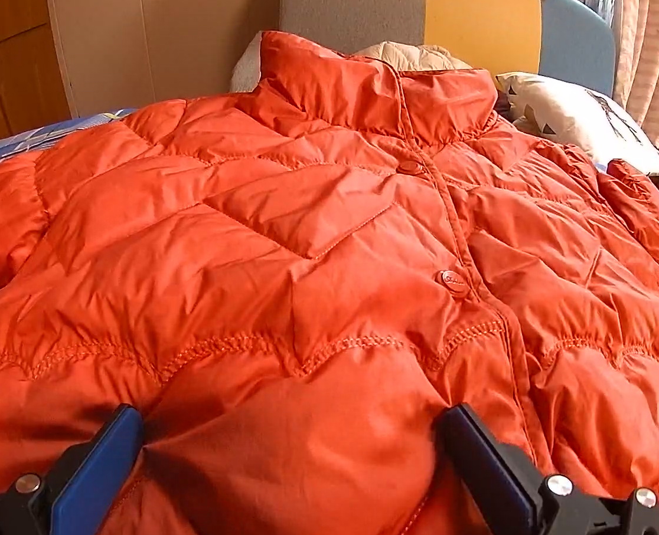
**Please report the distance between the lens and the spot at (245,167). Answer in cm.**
approx. 19.2 cm

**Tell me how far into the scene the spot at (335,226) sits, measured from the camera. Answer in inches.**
approx. 6.2 in

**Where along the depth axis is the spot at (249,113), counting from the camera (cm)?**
approx. 25.1 cm

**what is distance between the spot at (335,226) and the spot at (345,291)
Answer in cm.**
approx. 3.9 cm

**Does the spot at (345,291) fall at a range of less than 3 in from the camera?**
no

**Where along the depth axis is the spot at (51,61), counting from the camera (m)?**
approx. 0.947 m

